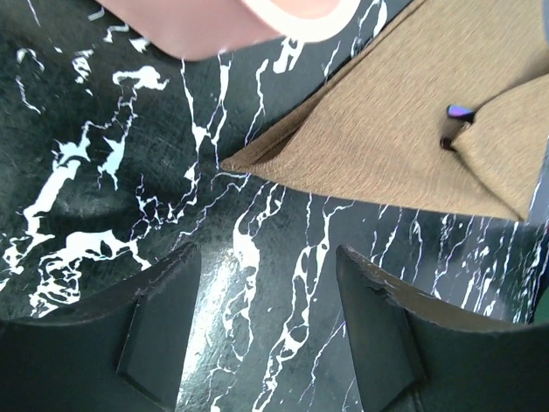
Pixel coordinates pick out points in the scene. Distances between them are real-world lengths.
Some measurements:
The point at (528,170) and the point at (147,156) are 17.5 inches apart.
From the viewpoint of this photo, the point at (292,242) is 8.6 inches away.
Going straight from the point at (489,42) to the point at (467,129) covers 4.6 inches.
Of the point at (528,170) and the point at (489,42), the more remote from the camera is the point at (528,170).
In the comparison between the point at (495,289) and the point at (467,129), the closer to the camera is the point at (467,129).
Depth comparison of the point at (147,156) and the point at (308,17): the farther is the point at (147,156).
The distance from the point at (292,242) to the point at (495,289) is 14.5 inches.
